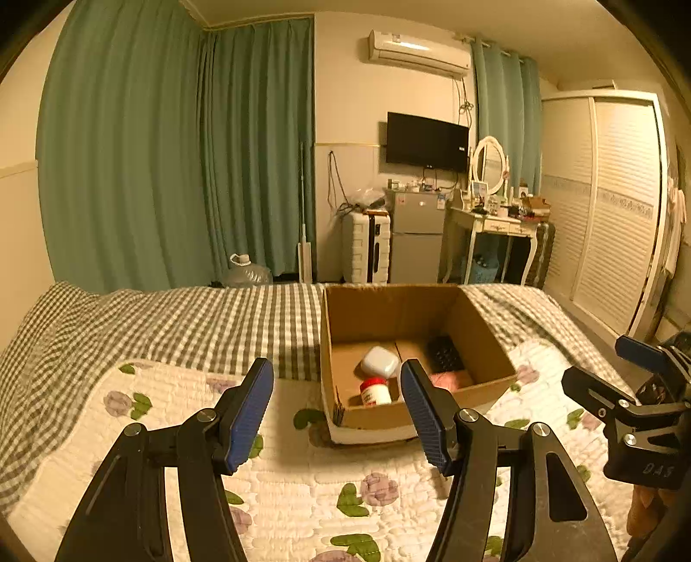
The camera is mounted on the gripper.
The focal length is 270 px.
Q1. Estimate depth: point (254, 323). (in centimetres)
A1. 44.1 centimetres

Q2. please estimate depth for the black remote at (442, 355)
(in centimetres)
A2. 38.2 centimetres

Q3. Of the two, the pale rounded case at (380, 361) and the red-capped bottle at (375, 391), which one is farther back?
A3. The pale rounded case

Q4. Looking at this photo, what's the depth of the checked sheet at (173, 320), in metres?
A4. 0.431 metres

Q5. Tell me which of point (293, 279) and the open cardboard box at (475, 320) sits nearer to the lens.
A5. The open cardboard box at (475, 320)

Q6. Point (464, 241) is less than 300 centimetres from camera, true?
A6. Yes

